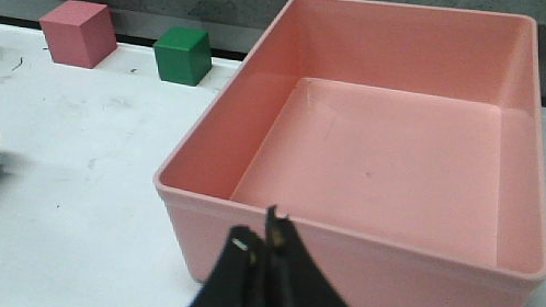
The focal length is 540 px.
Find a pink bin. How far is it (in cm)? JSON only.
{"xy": [382, 120], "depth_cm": 55.9}
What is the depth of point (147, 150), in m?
0.547
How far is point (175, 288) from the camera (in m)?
0.413
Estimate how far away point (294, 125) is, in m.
0.557
